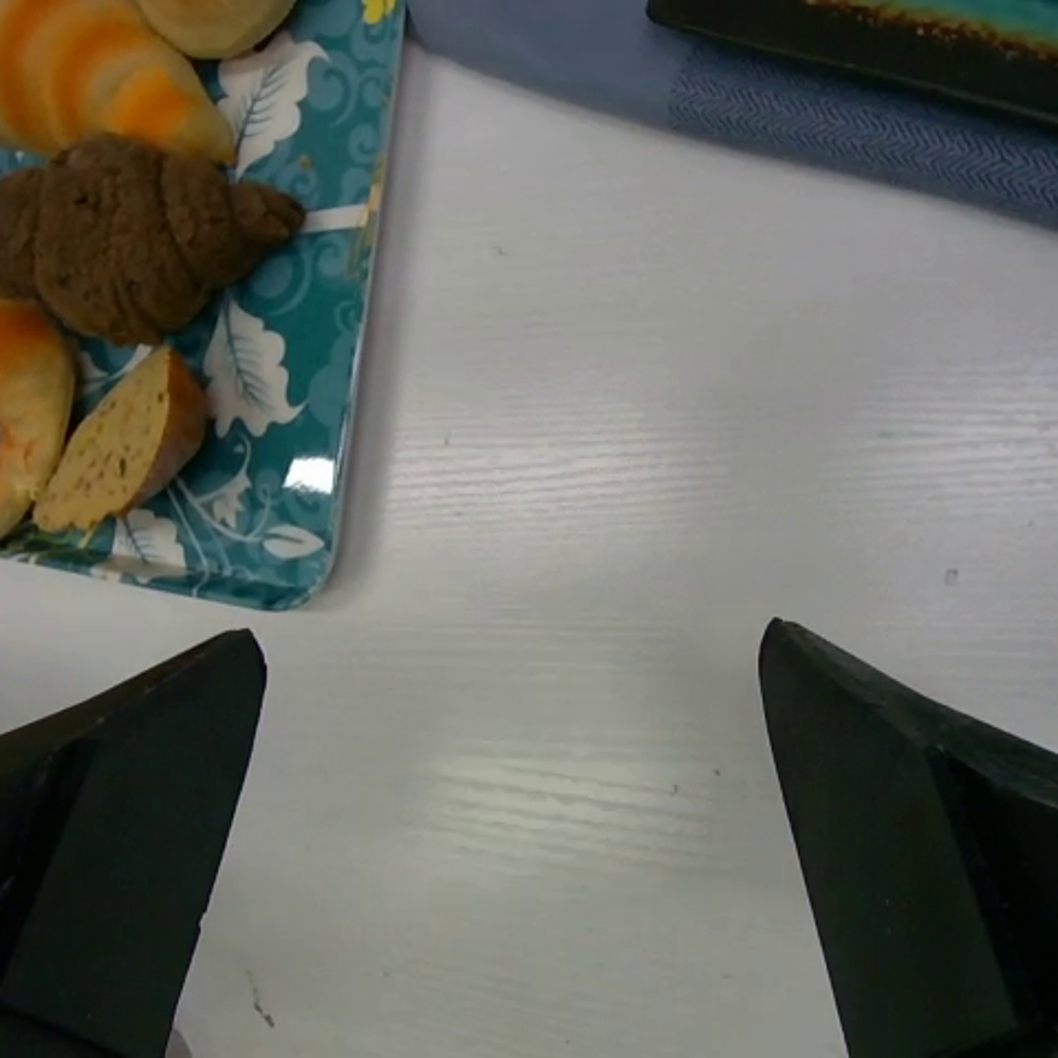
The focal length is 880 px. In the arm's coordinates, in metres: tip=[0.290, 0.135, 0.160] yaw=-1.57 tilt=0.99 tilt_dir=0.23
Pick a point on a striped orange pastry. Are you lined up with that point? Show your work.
Striped orange pastry: pixel (38, 76)
Where the gripper would land if lowered straight down: (671, 625)
Error right in the image ≈ -0.209 m
Error up in the image ≈ 0.196 m
Image right, in the arm's axes = (cos(yaw), sin(yaw)) = (cos(-1.57), sin(-1.57)) = (0.001, -1.000)
Image up, in the arm's axes = (-sin(yaw), cos(yaw)) = (1.000, 0.001)
Move = error right × image right + error up × image up = -0.209 × (0.001, -1.000) + 0.196 × (1.000, 0.001) = (0.196, 0.209) m
New position = tip + move = (0.290, 0.135) + (0.196, 0.209) = (0.486, 0.344) m
Length of the move = √(0.196² + 0.209²) = 0.287 m
Lined up (within 0.02 m)? 0.287 ≥ 0.02, so no
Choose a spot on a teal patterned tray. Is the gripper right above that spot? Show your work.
Teal patterned tray: pixel (243, 530)
Where the gripper would land if lowered straight down: (671, 625)
Error right in the image ≈ -0.159 m
Error up in the image ≈ 0.036 m
Image right, in the arm's axes = (cos(yaw), sin(yaw)) = (cos(-1.57), sin(-1.57)) = (0.001, -1.000)
Image up, in the arm's axes = (-sin(yaw), cos(yaw)) = (1.000, 0.001)
Move = error right × image right + error up × image up = -0.159 × (0.001, -1.000) + 0.036 × (1.000, 0.001) = (0.036, 0.159) m
New position = tip + move = (0.290, 0.135) + (0.036, 0.159) = (0.326, 0.294) m
Length of the move = √(0.036² + 0.159²) = 0.163 m
Lined up (within 0.02 m)? 0.163 ≥ 0.02, so no
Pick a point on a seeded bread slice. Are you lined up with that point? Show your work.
Seeded bread slice: pixel (131, 446)
Where the gripper would land if lowered straight down: (671, 625)
Error right in the image ≈ -0.176 m
Error up in the image ≈ 0.062 m
Image right, in the arm's axes = (cos(yaw), sin(yaw)) = (cos(-1.57), sin(-1.57)) = (0.001, -1.000)
Image up, in the arm's axes = (-sin(yaw), cos(yaw)) = (1.000, 0.001)
Move = error right × image right + error up × image up = -0.176 × (0.001, -1.000) + 0.062 × (1.000, 0.001) = (0.062, 0.176) m
New position = tip + move = (0.290, 0.135) + (0.062, 0.176) = (0.352, 0.311) m
Length of the move = √(0.062² + 0.176²) = 0.187 m
Lined up (within 0.02 m)? 0.187 ≥ 0.02, so no
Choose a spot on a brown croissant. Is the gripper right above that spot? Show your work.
Brown croissant: pixel (122, 236)
Where the gripper would land if lowered straight down: (671, 625)
Error right in the image ≈ -0.169 m
Error up in the image ≈ 0.130 m
Image right, in the arm's axes = (cos(yaw), sin(yaw)) = (cos(-1.57), sin(-1.57)) = (0.001, -1.000)
Image up, in the arm's axes = (-sin(yaw), cos(yaw)) = (1.000, 0.001)
Move = error right × image right + error up × image up = -0.169 × (0.001, -1.000) + 0.130 × (1.000, 0.001) = (0.130, 0.169) m
New position = tip + move = (0.290, 0.135) + (0.130, 0.169) = (0.420, 0.304) m
Length of the move = √(0.130² + 0.169²) = 0.213 m
Lined up (within 0.02 m)? 0.213 ≥ 0.02, so no
